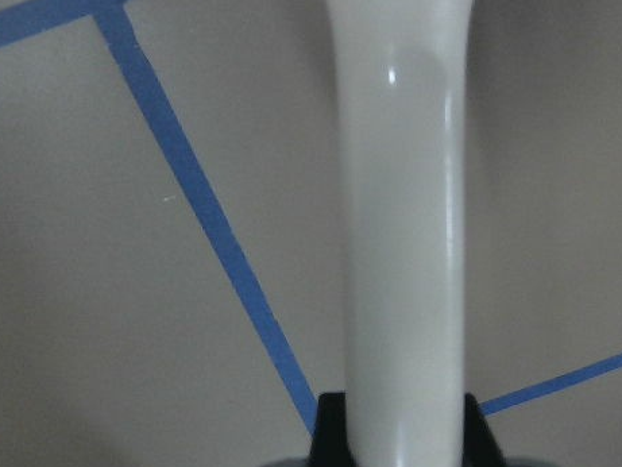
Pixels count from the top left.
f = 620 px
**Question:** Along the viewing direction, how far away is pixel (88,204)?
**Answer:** That's 0.232 meters.

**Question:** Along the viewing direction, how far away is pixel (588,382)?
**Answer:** That's 0.324 meters.

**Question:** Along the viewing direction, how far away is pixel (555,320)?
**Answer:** That's 0.295 meters.

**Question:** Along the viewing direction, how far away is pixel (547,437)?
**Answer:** That's 0.344 meters.

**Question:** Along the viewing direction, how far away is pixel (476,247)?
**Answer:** That's 0.265 meters.

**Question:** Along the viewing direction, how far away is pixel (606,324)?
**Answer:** That's 0.302 meters.

